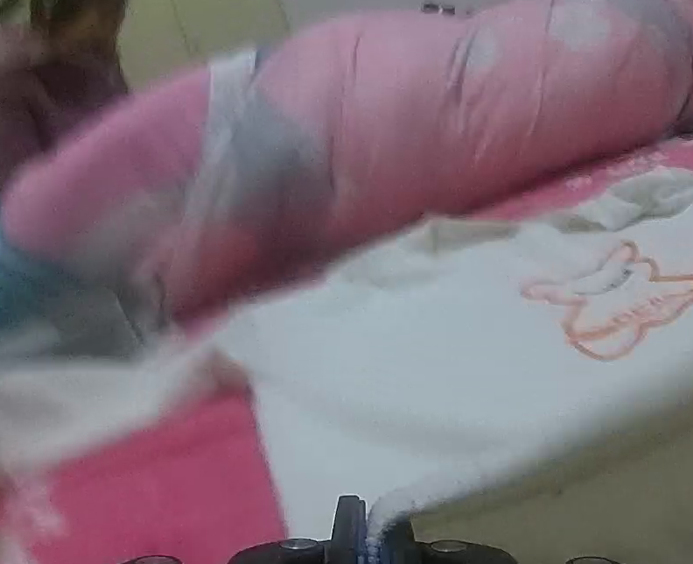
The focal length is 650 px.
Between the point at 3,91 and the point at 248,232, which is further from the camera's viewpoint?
the point at 3,91

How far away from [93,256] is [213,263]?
135 millimetres

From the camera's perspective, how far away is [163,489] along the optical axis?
30.8 cm

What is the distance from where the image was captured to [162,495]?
0.304 m

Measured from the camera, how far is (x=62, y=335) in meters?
0.590

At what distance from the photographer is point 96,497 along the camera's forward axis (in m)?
0.318

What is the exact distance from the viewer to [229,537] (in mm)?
250

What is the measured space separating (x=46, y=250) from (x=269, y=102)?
296 mm

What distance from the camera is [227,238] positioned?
71.3 centimetres

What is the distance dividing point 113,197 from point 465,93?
1.359 feet

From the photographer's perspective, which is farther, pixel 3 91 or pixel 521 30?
pixel 3 91

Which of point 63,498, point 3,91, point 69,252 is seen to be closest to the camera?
point 63,498

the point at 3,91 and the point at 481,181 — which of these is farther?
the point at 3,91

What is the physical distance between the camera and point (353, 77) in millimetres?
714

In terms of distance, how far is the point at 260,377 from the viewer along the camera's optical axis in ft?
1.292

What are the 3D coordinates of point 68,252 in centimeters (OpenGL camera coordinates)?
(-31.2, 3.9, -69.5)

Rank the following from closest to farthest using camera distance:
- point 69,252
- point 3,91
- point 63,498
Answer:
point 63,498 < point 69,252 < point 3,91

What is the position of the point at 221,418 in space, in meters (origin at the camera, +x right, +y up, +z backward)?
(-0.072, -0.077, -0.367)

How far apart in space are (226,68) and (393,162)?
21.8cm

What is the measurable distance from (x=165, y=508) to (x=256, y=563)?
0.728 feet

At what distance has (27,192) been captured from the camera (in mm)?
671

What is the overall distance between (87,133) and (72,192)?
0.067 m

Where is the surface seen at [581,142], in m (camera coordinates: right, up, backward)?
(0.285, 0.177, -0.763)
